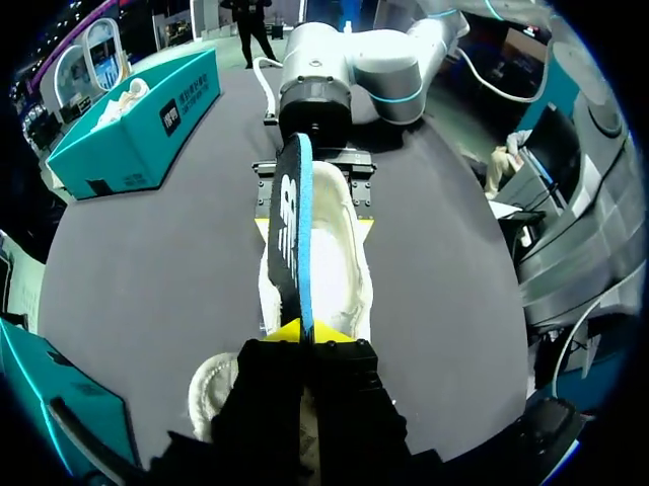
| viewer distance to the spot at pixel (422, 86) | 0.252 m |
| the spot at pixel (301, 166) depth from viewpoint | 0.115 m |
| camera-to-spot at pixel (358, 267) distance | 0.152 m |
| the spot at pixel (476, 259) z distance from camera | 0.272 m |
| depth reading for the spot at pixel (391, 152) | 0.364 m |
